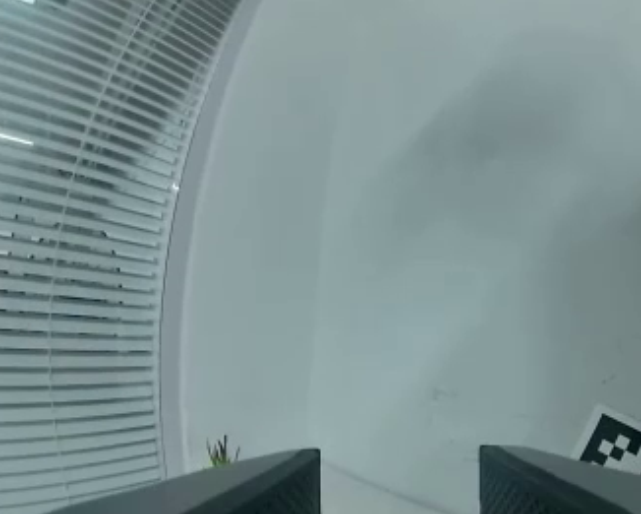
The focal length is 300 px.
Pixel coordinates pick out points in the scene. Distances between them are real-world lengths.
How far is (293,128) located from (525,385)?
66.7 centimetres

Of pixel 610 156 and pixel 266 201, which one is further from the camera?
pixel 266 201

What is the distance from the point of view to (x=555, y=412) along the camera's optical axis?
28.9cm

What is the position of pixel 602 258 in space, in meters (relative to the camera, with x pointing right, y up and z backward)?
(0.381, 0.012, -0.291)

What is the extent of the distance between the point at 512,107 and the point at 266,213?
0.495m

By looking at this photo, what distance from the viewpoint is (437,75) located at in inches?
22.27

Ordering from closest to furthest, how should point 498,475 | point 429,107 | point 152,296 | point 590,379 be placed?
point 498,475 → point 590,379 → point 152,296 → point 429,107

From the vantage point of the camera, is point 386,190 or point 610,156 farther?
point 386,190

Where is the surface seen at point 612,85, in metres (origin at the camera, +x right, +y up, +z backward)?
(0.445, 0.315, -0.311)

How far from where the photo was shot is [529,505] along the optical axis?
1.79 inches

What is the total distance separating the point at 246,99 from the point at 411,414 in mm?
664

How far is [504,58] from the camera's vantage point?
46.4 cm

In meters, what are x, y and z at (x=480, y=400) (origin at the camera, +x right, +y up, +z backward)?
(0.238, -0.221, -0.373)

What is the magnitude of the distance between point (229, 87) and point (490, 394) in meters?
0.705

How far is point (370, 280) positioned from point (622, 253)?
436 mm

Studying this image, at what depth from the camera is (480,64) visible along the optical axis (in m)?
0.498

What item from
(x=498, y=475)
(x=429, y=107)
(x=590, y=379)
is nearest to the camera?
(x=498, y=475)

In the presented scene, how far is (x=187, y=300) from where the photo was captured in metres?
0.483

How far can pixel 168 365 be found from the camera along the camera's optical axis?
446 millimetres

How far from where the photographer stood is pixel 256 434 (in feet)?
1.718

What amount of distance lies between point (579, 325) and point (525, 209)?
0.649 feet

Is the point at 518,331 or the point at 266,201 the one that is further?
the point at 266,201

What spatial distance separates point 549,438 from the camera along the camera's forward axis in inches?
11.21
